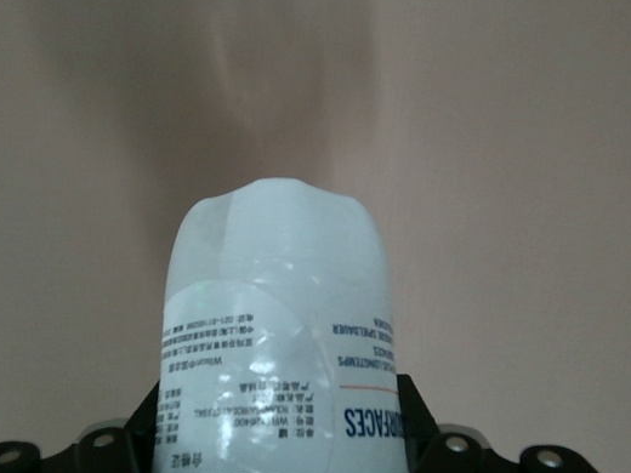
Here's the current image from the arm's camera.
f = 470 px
### Is the camera closer to the spot at [239, 349] than to the spot at [38, 154]?
A) No B) Yes
B

### depth from camera for the spot at [194, 416]
A) 60 millimetres B) 306 millimetres C) 178 millimetres D) 104 millimetres
D

### Based on this photo, what's the distance between the spot at [9, 260] and the spot at [21, 329]?
A) 78 millimetres B) 46 millimetres
B

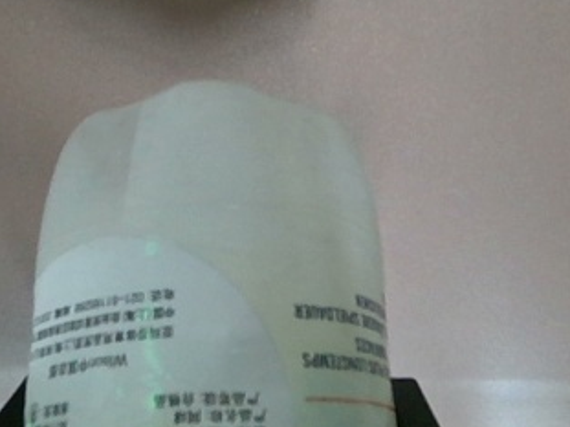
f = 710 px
### Is the camera closer to the spot at [424, 222] than to the spot at [103, 317]?
A) Yes B) No
B

### depth from camera for the spot at [125, 237]
A) 73 millimetres B) 204 millimetres C) 122 millimetres D) 43 millimetres
C

### Based on this photo, what's the distance between the spot at [68, 275] and the spot at [407, 279]?
A) 967 millimetres B) 108 millimetres C) 465 millimetres D) 224 millimetres
D

